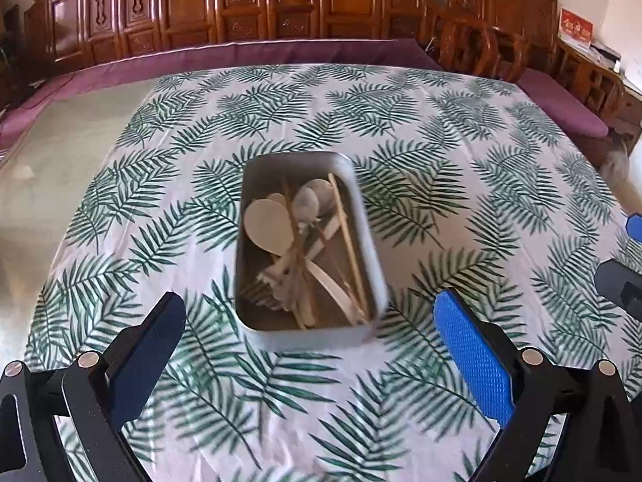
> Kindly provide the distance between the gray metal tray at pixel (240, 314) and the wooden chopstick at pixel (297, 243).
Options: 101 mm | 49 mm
101 mm
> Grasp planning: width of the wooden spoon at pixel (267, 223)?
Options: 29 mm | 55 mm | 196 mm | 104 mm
55 mm
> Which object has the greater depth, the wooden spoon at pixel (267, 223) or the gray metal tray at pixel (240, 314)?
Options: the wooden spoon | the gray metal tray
the wooden spoon
